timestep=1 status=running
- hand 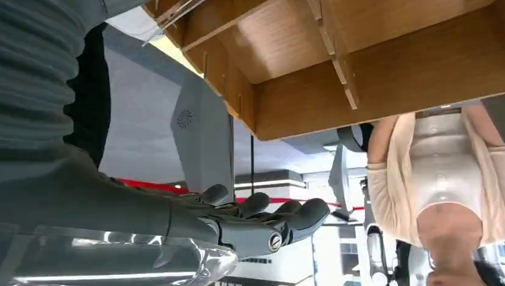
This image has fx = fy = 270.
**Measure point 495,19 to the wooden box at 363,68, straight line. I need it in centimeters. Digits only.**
8.3

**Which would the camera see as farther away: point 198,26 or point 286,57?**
point 286,57

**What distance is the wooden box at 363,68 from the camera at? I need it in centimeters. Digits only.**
21.7

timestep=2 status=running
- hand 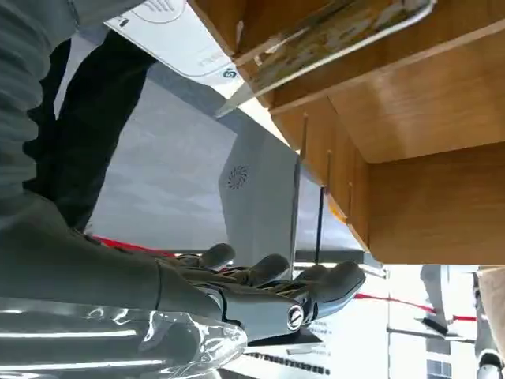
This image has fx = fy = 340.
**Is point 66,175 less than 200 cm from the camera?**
yep

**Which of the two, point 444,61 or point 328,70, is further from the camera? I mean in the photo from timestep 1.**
point 328,70

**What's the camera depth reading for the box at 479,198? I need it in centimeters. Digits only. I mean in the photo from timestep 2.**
16.7

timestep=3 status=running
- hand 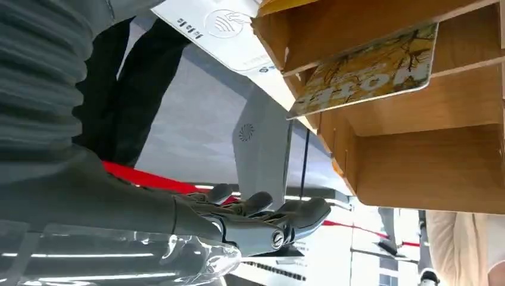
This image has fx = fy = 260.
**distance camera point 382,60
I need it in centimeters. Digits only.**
10.4

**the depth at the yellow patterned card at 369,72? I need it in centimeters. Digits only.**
10.2

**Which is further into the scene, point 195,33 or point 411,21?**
point 195,33

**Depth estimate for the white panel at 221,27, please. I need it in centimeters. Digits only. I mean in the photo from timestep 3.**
20.2

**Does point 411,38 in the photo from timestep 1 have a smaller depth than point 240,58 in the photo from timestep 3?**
yep

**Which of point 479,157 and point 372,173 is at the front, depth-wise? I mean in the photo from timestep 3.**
point 479,157

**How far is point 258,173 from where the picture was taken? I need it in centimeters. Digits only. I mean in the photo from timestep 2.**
120.1

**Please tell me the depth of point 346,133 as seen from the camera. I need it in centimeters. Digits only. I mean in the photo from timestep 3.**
21.9

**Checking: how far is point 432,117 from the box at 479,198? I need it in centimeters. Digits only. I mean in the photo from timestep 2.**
4.7

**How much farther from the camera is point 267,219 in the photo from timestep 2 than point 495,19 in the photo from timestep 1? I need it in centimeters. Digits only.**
101.3

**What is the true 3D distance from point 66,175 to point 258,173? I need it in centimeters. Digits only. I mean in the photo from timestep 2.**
59.3

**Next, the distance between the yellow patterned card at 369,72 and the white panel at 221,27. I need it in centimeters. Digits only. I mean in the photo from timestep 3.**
13.8

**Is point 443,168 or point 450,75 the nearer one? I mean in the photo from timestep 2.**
point 450,75

